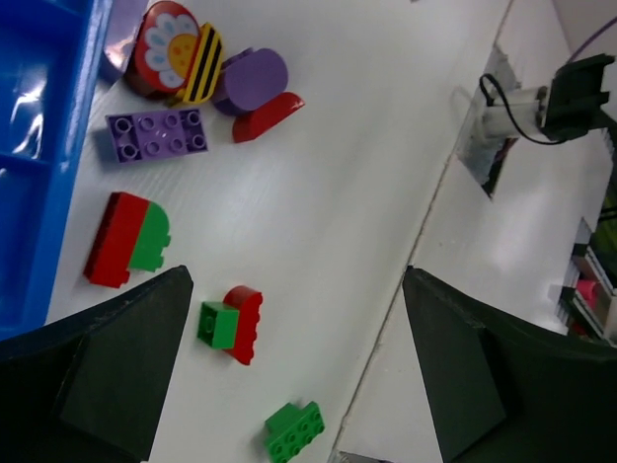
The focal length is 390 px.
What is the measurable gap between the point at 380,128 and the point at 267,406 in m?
0.323

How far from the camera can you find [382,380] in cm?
47.6

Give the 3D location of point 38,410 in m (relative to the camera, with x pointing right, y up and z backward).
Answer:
(-0.048, -0.032, -0.069)

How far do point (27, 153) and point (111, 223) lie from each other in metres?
0.066

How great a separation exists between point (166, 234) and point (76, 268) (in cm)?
6.5

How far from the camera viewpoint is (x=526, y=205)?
2.254 feet

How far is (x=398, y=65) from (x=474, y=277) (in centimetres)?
33.6

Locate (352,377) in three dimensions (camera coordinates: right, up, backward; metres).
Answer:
(0.052, -0.171, -0.451)

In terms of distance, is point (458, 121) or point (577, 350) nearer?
point (577, 350)

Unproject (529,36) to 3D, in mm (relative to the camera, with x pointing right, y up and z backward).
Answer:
(376, 332, -645)

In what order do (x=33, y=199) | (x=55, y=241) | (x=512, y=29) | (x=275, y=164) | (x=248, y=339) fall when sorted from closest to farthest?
(x=55, y=241), (x=33, y=199), (x=248, y=339), (x=275, y=164), (x=512, y=29)

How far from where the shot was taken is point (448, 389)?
0.103m

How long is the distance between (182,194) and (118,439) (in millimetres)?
236

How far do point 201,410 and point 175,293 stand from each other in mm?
246

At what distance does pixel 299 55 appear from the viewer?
0.369 metres

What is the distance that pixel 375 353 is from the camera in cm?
46.7

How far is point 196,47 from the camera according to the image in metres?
0.278

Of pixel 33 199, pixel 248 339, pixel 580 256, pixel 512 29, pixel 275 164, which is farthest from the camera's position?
pixel 580 256

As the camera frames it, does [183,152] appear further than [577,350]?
Yes

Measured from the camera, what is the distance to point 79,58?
7.49 inches

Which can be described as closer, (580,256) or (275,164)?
(275,164)

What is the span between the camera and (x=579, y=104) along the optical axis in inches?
17.55

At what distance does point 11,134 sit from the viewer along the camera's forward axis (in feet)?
0.780
